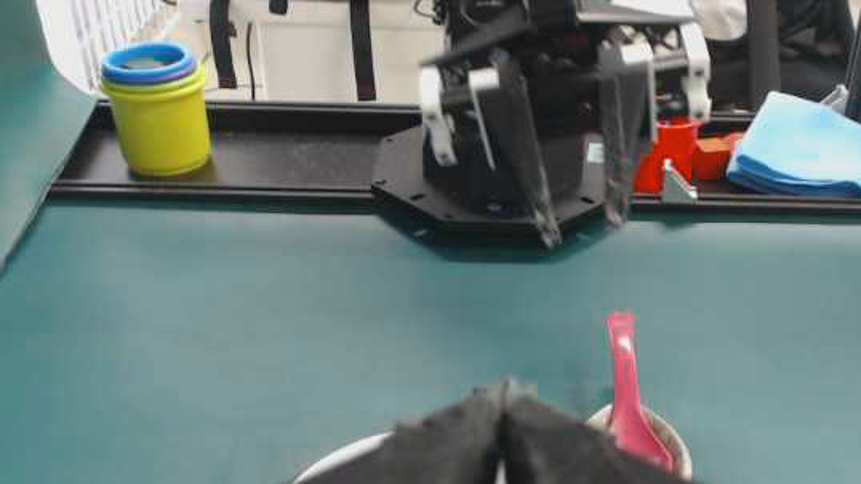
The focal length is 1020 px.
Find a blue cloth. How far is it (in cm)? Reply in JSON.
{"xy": [824, 145], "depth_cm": 82.6}
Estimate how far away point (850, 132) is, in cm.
84.0
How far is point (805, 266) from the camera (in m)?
0.689
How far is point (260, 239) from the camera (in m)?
0.712
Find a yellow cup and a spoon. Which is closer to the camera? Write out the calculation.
Yellow cup: at (156, 104), depth ≈ 75.3 cm
Spoon: at (628, 391), depth ≈ 51.6 cm
Compare the depths: 51.6 < 75.3
Answer: spoon
